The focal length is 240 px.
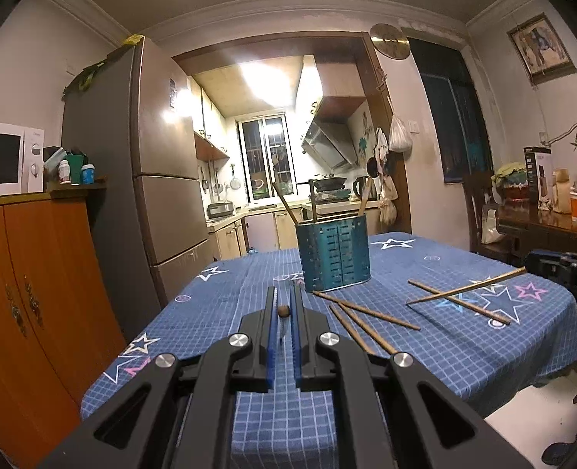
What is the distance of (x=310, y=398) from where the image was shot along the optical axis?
0.650ft

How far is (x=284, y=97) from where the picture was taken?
2.984 m

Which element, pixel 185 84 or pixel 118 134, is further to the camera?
pixel 185 84

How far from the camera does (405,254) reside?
60.3 cm

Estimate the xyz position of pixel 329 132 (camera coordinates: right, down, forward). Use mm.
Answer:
(414, -1034, 2228)

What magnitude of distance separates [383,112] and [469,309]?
5.113 feet

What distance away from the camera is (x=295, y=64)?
207.7cm

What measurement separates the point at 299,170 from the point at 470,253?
3345 millimetres

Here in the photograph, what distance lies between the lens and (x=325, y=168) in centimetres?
339.8

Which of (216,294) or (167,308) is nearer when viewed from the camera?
(167,308)

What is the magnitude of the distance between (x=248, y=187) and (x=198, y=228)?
8.476 feet

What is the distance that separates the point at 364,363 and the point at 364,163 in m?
2.299

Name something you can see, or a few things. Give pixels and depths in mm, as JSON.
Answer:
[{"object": "teal utensil holder", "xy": [334, 256], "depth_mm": 462}, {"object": "blue bench", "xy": [245, 290], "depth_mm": 541}]

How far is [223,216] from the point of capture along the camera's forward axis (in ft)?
9.900

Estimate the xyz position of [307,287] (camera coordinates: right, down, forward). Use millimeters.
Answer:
(40, 111, 486)

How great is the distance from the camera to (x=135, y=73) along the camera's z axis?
2.214 feet

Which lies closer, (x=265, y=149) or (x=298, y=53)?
(x=298, y=53)

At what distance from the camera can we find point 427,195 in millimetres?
1462
